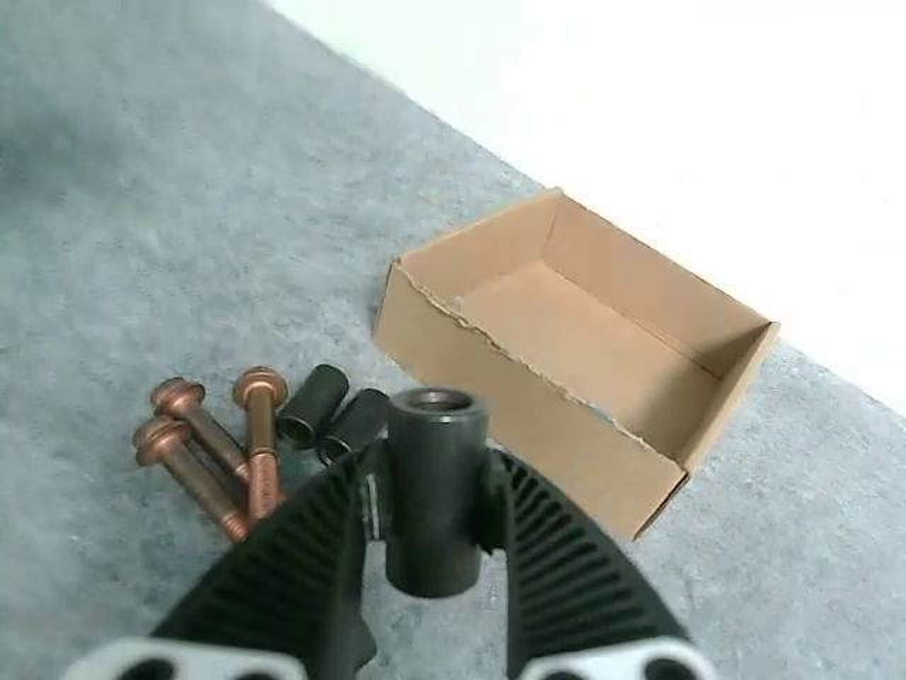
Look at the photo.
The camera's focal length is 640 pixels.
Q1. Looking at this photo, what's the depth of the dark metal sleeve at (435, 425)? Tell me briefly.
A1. The camera sees the dark metal sleeve at (435, 425) at a depth of 11.0 cm.

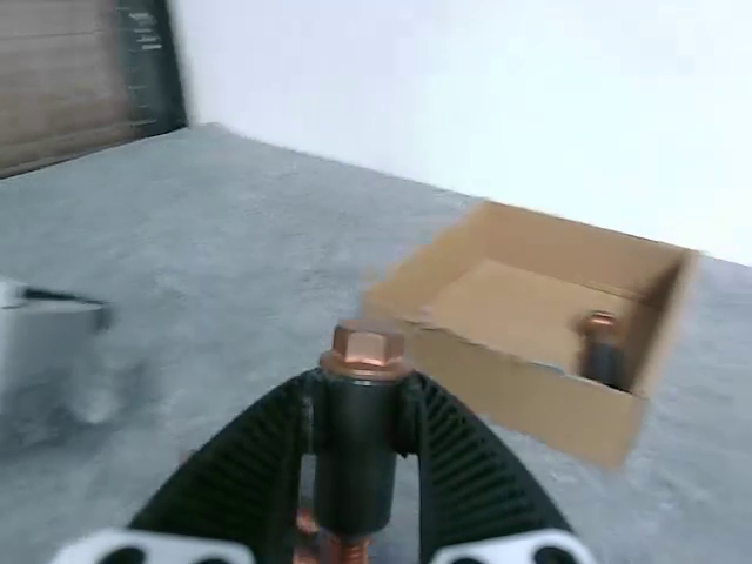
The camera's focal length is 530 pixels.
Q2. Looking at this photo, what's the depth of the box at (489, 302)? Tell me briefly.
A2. The camera sees the box at (489, 302) at a depth of 36.5 cm.

